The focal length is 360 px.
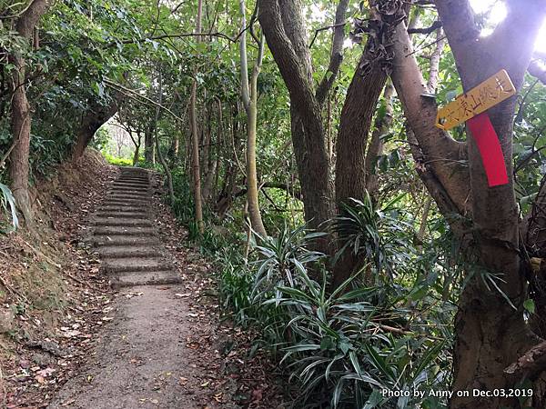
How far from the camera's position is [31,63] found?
4.10 m

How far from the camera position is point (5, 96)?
193 inches

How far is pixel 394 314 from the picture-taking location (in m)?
2.50

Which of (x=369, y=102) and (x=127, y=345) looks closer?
(x=369, y=102)

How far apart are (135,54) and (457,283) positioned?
5403mm

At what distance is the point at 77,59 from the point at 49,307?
275 centimetres

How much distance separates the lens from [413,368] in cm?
204

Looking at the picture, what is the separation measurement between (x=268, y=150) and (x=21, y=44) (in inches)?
181

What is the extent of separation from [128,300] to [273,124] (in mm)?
4562

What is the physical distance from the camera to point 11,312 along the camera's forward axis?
3.46 meters

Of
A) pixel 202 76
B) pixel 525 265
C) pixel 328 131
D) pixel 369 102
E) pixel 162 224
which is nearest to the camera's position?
pixel 525 265

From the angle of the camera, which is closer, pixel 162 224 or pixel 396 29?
pixel 396 29

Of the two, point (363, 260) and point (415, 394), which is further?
point (363, 260)

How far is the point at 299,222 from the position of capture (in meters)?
7.17

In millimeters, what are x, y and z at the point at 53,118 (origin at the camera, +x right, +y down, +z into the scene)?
(-4675, -1829, 7762)

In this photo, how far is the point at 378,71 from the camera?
7.40ft

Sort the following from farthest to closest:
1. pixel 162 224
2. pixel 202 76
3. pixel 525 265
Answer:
pixel 162 224
pixel 202 76
pixel 525 265

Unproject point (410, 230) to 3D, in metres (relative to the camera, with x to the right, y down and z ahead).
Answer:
(1.12, 0.21, 2.95)

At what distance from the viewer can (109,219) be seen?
734cm

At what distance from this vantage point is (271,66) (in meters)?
6.36

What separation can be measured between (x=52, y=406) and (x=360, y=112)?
10.2ft

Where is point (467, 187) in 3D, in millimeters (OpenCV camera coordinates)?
(898, -78, 1687)

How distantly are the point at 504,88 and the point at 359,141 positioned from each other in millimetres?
1501
